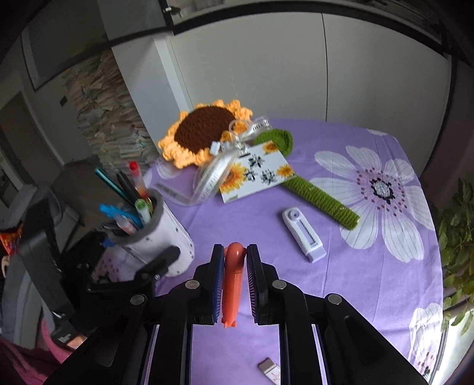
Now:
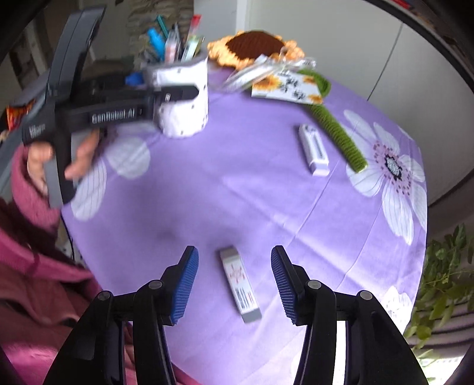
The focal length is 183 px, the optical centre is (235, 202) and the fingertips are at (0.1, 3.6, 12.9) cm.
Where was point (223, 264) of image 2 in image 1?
[265, 374]
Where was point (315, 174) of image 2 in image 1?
[315, 261]
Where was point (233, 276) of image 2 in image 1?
[276, 379]
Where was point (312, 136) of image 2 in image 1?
[298, 221]
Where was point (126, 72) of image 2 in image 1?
[100, 239]
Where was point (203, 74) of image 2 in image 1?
[170, 222]
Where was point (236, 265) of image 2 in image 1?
[275, 371]
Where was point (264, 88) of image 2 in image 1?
[232, 186]
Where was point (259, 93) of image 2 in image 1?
[229, 197]
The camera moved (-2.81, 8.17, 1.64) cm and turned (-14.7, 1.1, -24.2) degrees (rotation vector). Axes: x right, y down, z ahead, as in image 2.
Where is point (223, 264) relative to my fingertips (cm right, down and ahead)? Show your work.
In image 1: (265, 374)
Lens distortion: too large to triangulate
Depth ≈ 14.0 cm
Right of the camera ≈ -1.0 cm
Down from the camera ≈ 4.9 cm
From the fingertips = (right, down, depth) - fingertips = (-1.0, 4.9, 14.0) - (0.1, 3.6, 12.9) = (-1.1, 1.3, 1.1) cm
Is that point where the fingertips would close? maybe
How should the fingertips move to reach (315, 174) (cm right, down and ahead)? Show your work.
In image 1: (315, 261)
Lens distortion: too large to triangulate
Depth ≈ 19.3 cm
Right of the camera ≈ 9.2 cm
Down from the camera ≈ -3.2 cm
From the fingertips = (right, down, depth) - fingertips = (9.2, -3.2, 19.3) - (0.1, 3.6, 12.9) = (9.1, -6.8, 6.4) cm
Is that point where the fingertips would close? no
